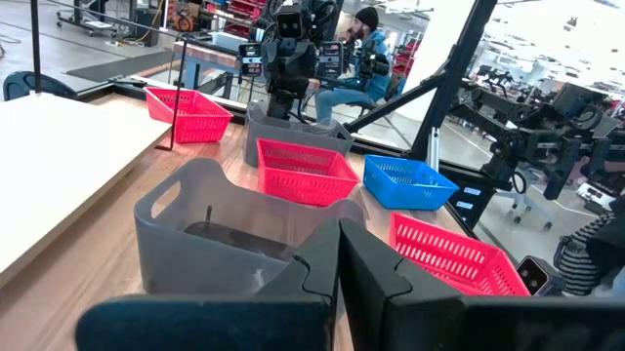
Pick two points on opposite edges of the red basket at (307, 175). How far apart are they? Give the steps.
Actual span ≈ 14.9 cm
Edge pixels: (259, 166), (356, 184)
Span in pixels = √((356 − 259)² + (184 − 166)²) = 99 px
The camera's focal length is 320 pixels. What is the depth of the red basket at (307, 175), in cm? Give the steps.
Distance from the camera = focal length × actual span / span in pixels = 320 × 14.9 / 99 = 48.2 cm
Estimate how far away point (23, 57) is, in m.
2.703
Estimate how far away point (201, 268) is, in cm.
25.3
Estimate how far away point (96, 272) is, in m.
0.280
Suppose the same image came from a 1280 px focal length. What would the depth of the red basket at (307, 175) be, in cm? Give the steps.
Distance from the camera = focal length × actual span / span in pixels = 1280 × 14.9 / 99 = 192.6 cm
